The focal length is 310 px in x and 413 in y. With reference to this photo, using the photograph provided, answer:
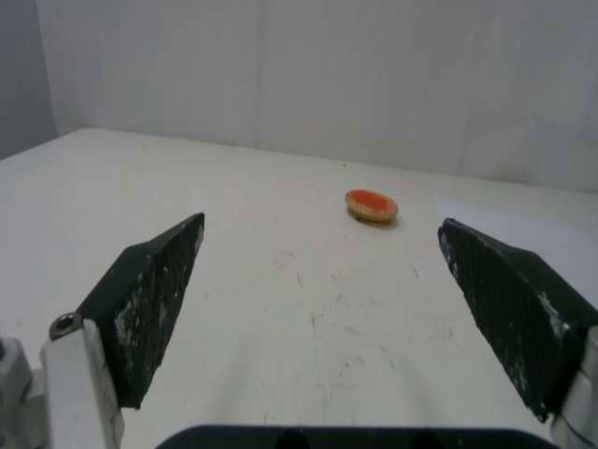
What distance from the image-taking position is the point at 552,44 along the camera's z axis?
0.595 meters

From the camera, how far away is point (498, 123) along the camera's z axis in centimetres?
64.6

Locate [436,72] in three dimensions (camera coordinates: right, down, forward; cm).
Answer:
(28.3, -23.6, 62.5)

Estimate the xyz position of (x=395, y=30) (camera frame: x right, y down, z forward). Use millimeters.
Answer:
(193, -293, 610)

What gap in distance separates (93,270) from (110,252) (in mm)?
30

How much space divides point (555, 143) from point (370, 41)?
0.436 m

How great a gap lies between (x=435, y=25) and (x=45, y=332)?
0.700 meters

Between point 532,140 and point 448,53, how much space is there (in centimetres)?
24.0

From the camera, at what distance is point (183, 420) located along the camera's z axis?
7.94 inches

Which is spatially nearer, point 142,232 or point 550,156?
point 142,232

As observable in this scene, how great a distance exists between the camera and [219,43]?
0.626 m

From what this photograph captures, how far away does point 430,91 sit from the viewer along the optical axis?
0.637 m

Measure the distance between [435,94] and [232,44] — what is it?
0.431 meters

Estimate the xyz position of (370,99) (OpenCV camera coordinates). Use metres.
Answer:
(0.153, -0.201, 0.650)

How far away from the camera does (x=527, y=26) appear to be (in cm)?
59.1

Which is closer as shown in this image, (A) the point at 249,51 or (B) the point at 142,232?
(B) the point at 142,232

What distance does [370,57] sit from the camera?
62.6 centimetres

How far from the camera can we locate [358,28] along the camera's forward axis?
612 millimetres

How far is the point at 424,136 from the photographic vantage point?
26.12 inches

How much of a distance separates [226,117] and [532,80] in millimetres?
645

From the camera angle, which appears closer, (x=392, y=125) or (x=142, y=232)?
(x=142, y=232)
